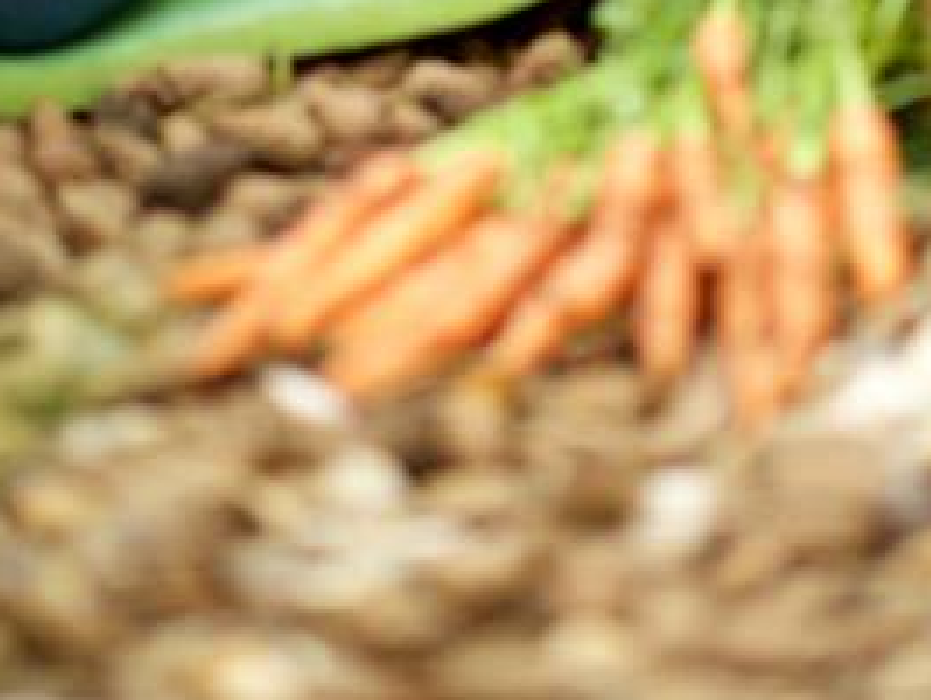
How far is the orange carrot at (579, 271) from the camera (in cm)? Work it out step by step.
Edge pixels: (654, 134), (506, 378)
Actual size ≈ 9.7 cm
Size in pixels = sqrt((654 - 506)^2 + (378 - 134)^2) = 285 px
Focal length ≈ 5460 px
Distance from the camera = focal length * actual size / size in pixels = 5460 * 9.7 / 285 = 185.8 cm
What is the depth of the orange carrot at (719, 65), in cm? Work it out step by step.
Edge pixels: (720, 7), (729, 137)
Actual size ≈ 4.6 cm
Size in pixels = sqrt((729 - 720)^2 + (137 - 7)^2) = 130 px
Distance from the camera = focal length * actual size / size in pixels = 5460 * 4.6 / 130 = 193.2 cm
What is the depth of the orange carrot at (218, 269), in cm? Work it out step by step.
Edge pixels: (169, 281), (268, 260)
Actual size ≈ 3.5 cm
Size in pixels = sqrt((268 - 169)^2 + (281 - 260)^2) = 101 px
Distance from the camera = focal length * actual size / size in pixels = 5460 * 3.5 / 101 = 189.2 cm
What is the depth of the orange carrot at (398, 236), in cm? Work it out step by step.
Edge pixels: (272, 336), (498, 160)
Actual size ≈ 9.8 cm
Size in pixels = sqrt((498 - 272)^2 + (336 - 160)^2) = 286 px
Distance from the camera = focal length * actual size / size in pixels = 5460 * 9.8 / 286 = 187.1 cm
